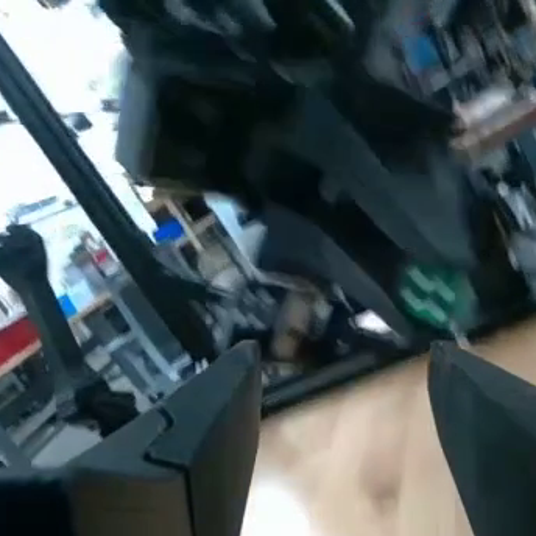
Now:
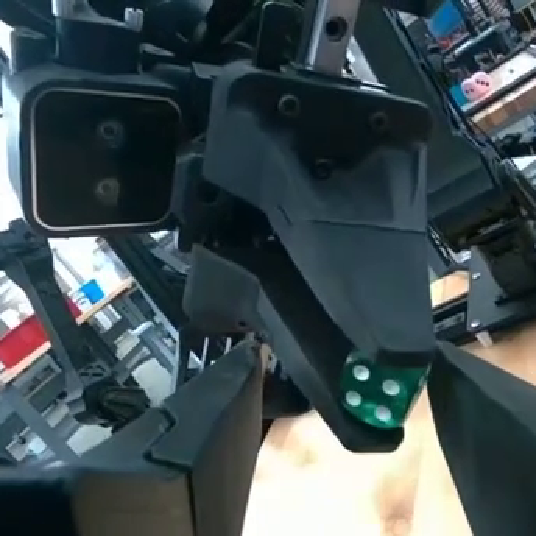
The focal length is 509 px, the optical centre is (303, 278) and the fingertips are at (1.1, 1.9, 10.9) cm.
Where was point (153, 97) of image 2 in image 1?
[240, 89]
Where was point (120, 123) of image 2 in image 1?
[214, 107]
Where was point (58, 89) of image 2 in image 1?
[177, 77]
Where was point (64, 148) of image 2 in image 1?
[174, 122]
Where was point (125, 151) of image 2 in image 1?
[216, 129]
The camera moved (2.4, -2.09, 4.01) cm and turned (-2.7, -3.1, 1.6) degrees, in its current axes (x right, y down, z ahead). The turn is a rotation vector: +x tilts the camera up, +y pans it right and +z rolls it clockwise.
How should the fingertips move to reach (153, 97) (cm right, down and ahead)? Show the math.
Match in image 1: (240, 89)
Lens distortion: small
With the camera's turn undone = (240, 89) rotated by (2.7, 3.1, -1.6) degrees = (261, 64)
Parallax in x = 261 - 153 = 108 px
Pixels from centre = 261 - 303 = -42 px
Depth = (focal length * move right - pixels from centre * move ahead) / parallax = (509 * 2.4 - (-42) * 4.01) / 108 = (1221.6 - (-168.42)) / 108 = 1390.02 / 108 = 12.9 cm
Right of the camera = (x - centre x) * depth / focal length = (153 - 303) * 12.9 / 509 = -3.8 cm
Down from the camera = (y - centre y) * depth / focal length = (97 - 278) * 12.9 / 509 = -4.6 cm
Offset = (right, down, depth) - fingertips = (-3.8, -4.6, 12.9) - (1.1, 1.9, 10.9) = (-4.9, -6.5, 2.0) cm
Between the fingers? no
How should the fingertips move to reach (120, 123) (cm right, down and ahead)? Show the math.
Match in image 1: (214, 107)
Lens distortion: small
With the camera's turn undone = (214, 107) rotated by (2.7, 3.1, -1.6) degrees = (236, 84)
Parallax in x = 236 - 120 = 116 px
Pixels from centre = 236 - 303 = -67 px
Depth = (focal length * move right - pixels from centre * move ahead) / parallax = (509 * 2.4 - (-67) * 4.01) / 116 = (1221.6 - (-268.67)) / 116 = 1490.27 / 116 = 12.8 cm
Right of the camera = (x - centre x) * depth / focal length = (120 - 303) * 12.8 / 509 = -4.6 cm
Down from the camera = (y - centre y) * depth / focal length = (123 - 278) * 12.8 / 509 = -3.9 cm
Offset = (right, down, depth) - fingertips = (-4.6, -3.9, 12.8) - (1.1, 1.9, 10.9) = (-5.7, -5.8, 1.9) cm
Between the fingers? no
